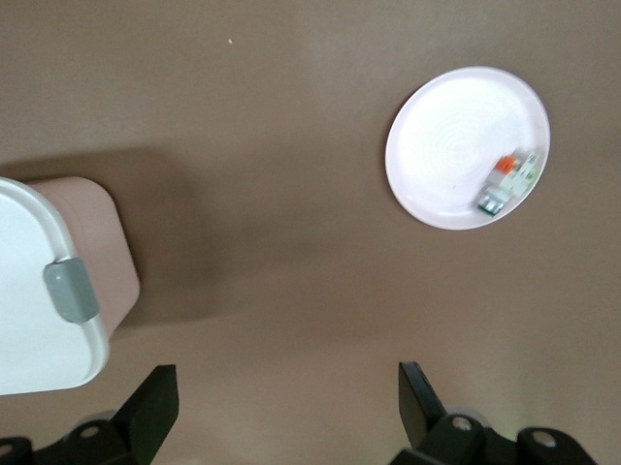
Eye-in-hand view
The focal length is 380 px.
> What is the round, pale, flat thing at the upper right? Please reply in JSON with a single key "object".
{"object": "plate"}
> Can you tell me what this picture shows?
A brownish surface seen from above, with a small white, clear and orange component on a pale round plate, part of a lidded container with a grey clip at the left, and two black gripper fingers at the bottom edge.
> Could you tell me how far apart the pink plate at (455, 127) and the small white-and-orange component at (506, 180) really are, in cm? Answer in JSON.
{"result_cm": 8.5}
